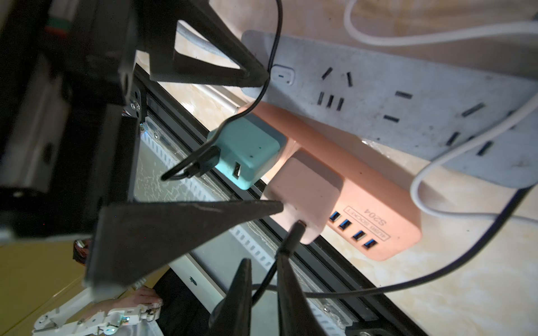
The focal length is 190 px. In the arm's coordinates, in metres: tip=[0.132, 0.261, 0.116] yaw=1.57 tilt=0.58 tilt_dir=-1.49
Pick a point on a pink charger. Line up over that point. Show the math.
Pink charger: at (305, 186)
Where the gripper would land: (279, 247)
Error right in the image ≈ 0.000 m
Error up in the image ≈ 0.021 m
Image right, in the arm's axes = (cos(yaw), sin(yaw)) = (cos(1.57), sin(1.57)) = (0.001, 1.000)
Image up, in the arm's axes = (-sin(yaw), cos(yaw)) = (-1.000, 0.001)
Move = error right * image right + error up * image up = 0.000 * (0.001, 1.000) + 0.021 * (-1.000, 0.001) = (-0.021, 0.000) m
New position = tip + move = (0.132, 0.261) + (-0.021, 0.000) = (0.111, 0.261) m
Distance to move = sqrt((-0.021)^2 + 0.000^2) = 0.021 m
Lined up before moving (within 0.02 m)? 0.021 >= 0.02, so no
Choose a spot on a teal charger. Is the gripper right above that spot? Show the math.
Teal charger: at (250, 148)
Where the gripper would land: (279, 247)
Error right in the image ≈ -0.039 m
Error up in the image ≈ 0.038 m
Image right, in the arm's axes = (cos(yaw), sin(yaw)) = (cos(1.57), sin(1.57)) = (0.001, 1.000)
Image up, in the arm's axes = (-sin(yaw), cos(yaw)) = (-1.000, 0.001)
Move = error right * image right + error up * image up = -0.039 * (0.001, 1.000) + 0.038 * (-1.000, 0.001) = (-0.038, -0.039) m
New position = tip + move = (0.132, 0.261) + (-0.038, -0.039) = (0.094, 0.222) m
Distance to move = sqrt((-0.038)^2 + (-0.039)^2) = 0.054 m
Lined up (within 0.02 m)? 0.054 >= 0.02, so no
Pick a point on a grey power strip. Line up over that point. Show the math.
Grey power strip: at (407, 95)
Where the gripper would land: (279, 247)
Error right in the image ≈ 0.038 m
Error up in the image ≈ 0.071 m
Image right, in the arm's axes = (cos(yaw), sin(yaw)) = (cos(1.57), sin(1.57)) = (0.001, 1.000)
Image up, in the arm's axes = (-sin(yaw), cos(yaw)) = (-1.000, 0.001)
Move = error right * image right + error up * image up = 0.038 * (0.001, 1.000) + 0.071 * (-1.000, 0.001) = (-0.071, 0.038) m
New position = tip + move = (0.132, 0.261) + (-0.071, 0.038) = (0.061, 0.299) m
Distance to move = sqrt((-0.071)^2 + 0.038^2) = 0.081 m
Lined up before moving (within 0.02 m)? 0.081 >= 0.02, so no
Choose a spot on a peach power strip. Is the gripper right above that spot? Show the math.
Peach power strip: at (387, 215)
Where the gripper would land: (279, 247)
Error right in the image ≈ 0.049 m
Error up in the image ≈ -0.003 m
Image right, in the arm's axes = (cos(yaw), sin(yaw)) = (cos(1.57), sin(1.57)) = (0.001, 1.000)
Image up, in the arm's axes = (-sin(yaw), cos(yaw)) = (-1.000, 0.001)
Move = error right * image right + error up * image up = 0.049 * (0.001, 1.000) + (-0.003) * (-1.000, 0.001) = (0.003, 0.049) m
New position = tip + move = (0.132, 0.261) + (0.003, 0.049) = (0.135, 0.310) m
Distance to move = sqrt(0.003^2 + 0.049^2) = 0.049 m
Lined up (within 0.02 m)? 0.049 >= 0.02, so no
